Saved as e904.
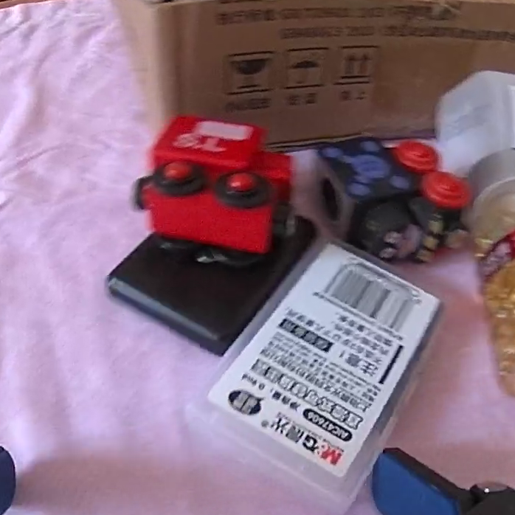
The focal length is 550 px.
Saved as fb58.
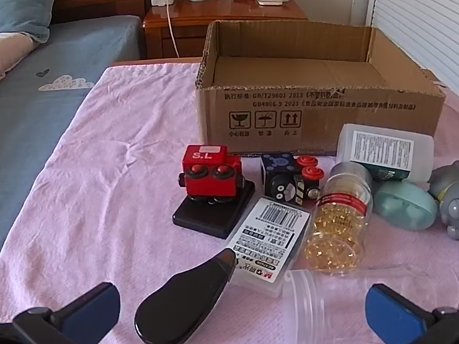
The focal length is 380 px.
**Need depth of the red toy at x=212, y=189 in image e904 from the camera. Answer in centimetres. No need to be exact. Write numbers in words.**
seventeen centimetres

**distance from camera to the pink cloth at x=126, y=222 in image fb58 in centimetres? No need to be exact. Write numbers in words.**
thirty-one centimetres

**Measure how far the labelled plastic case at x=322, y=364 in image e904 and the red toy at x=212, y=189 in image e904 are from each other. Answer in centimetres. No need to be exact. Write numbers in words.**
six centimetres

